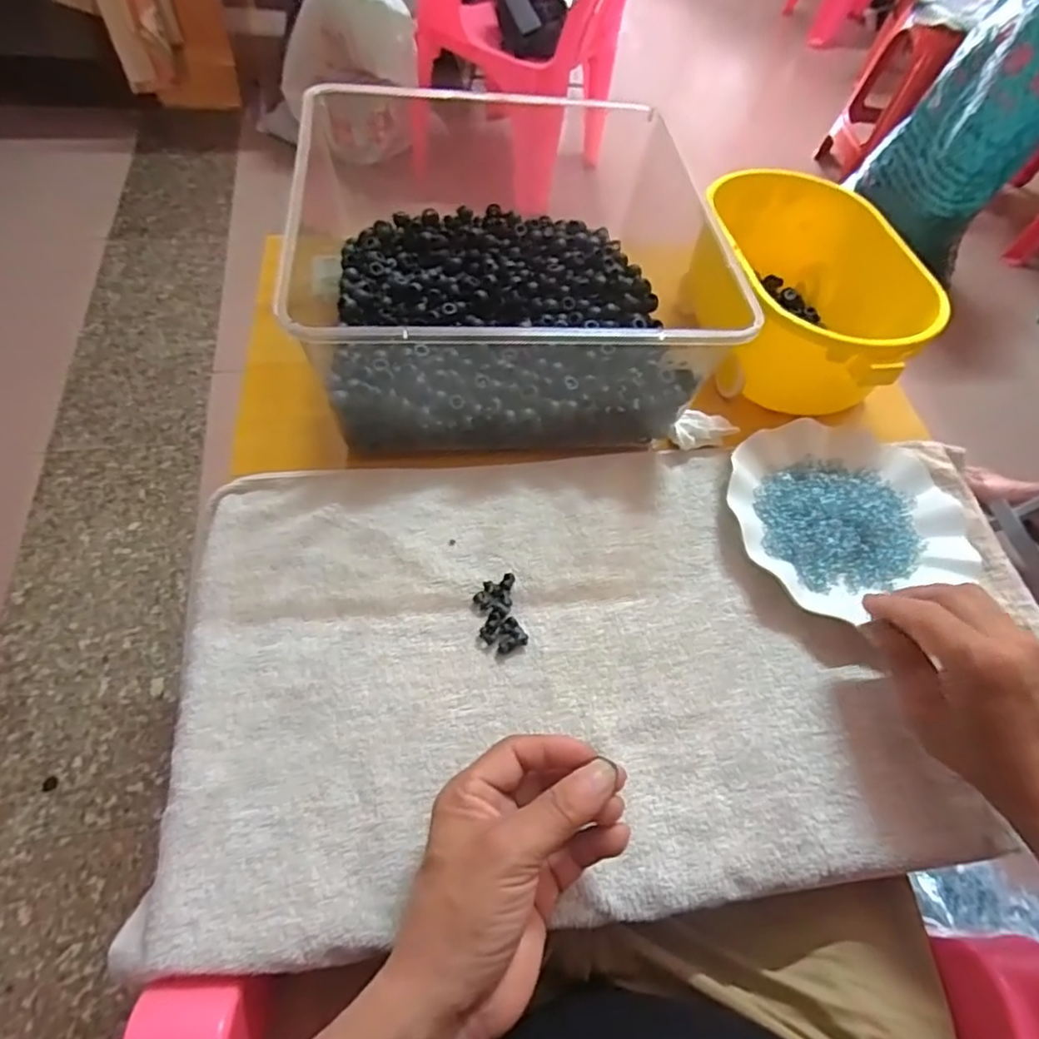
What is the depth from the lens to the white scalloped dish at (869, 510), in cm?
48.2
